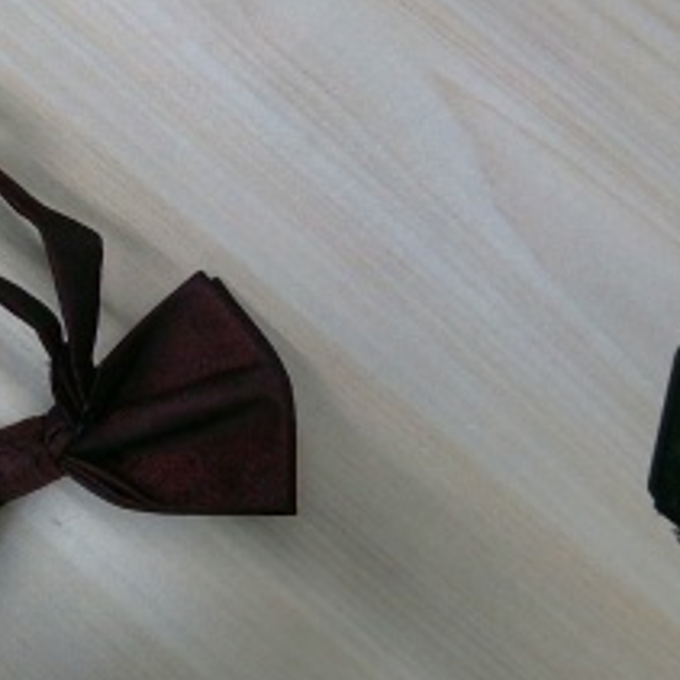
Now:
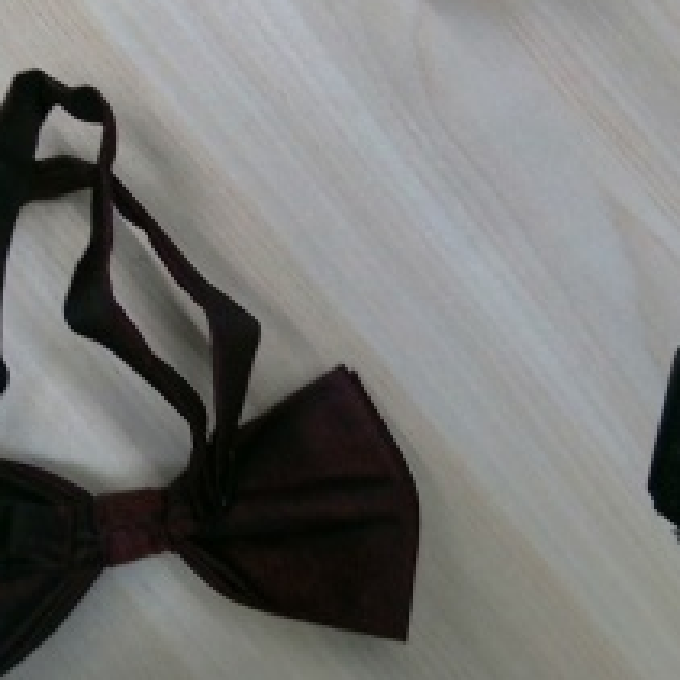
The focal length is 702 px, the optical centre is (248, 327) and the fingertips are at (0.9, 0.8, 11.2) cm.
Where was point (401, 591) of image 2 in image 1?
[282, 467]
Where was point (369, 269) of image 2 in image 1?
[216, 181]
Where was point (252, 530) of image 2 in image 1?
[129, 435]
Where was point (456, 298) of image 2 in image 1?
[304, 194]
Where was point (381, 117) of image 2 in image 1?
[205, 41]
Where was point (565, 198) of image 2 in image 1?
[392, 83]
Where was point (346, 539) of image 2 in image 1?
[224, 430]
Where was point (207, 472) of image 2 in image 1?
[67, 380]
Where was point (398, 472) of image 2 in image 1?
[267, 359]
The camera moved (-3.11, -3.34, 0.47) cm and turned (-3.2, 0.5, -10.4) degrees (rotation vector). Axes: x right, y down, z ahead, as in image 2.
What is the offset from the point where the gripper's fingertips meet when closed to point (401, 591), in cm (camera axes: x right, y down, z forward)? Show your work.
Same point in image 1: (282, 467)
Lens distortion: small
With the camera's turn undone = (282, 467) rotated by (3.2, -0.5, 10.4) degrees = (254, 430)
Parallax in y = 430 − 591 = -161 px
Pixels from centre = 430 − 327 = 103 px
Depth = (focal length × move down − pixels from centre × move ahead) / parallax = (702 × (-3.34) − 103 × 0.47) / (-161) = (-2344.68 − 48.41) / (-161) = -2393.09 / (-161) = 14.9 cm
Right of the camera = (x − centre x) × depth / focal length = (401 − 248) × 14.9 / 702 = 3.2 cm
Down from the camera = (y − centre y) × depth / focal length = (591 − 327) × 14.9 / 702 = 5.6 cm
Offset = (right, down, depth) − fingertips = (3.2, 5.6, 14.9) − (0.9, 0.8, 11.2) = (2.3, 4.8, 3.7) cm
Would the fingertips close on that exact spot? no
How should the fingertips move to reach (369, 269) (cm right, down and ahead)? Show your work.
Same point in image 1: (216, 181)
Lens distortion: small
With the camera's turn undone = (216, 181) rotated by (3.2, -0.5, 10.4) degrees = (240, 136)
Parallax in y = 136 − 269 = -133 px
Pixels from centre = 136 − 327 = -191 px
Depth = (focal length × move down − pixels from centre × move ahead) / parallax = (702 × (-3.34) − (-191) × 0.47) / (-133) = (-2344.68 − (-89.77)) / (-133) = -2254.91 / (-133) = 17.0 cm
Right of the camera = (x − centre x) × depth / focal length = (369 − 248) × 17.0 / 702 = 2.9 cm
Down from the camera = (y − centre y) × depth / focal length = (269 − 327) × 17.0 / 702 = -1.4 cm
Offset = (right, down, depth) − fingertips = (2.9, -1.4, 17.0) − (0.9, 0.8, 11.2) = (2.0, -2.2, 5.8) cm
Would the fingertips close on that exact spot? no
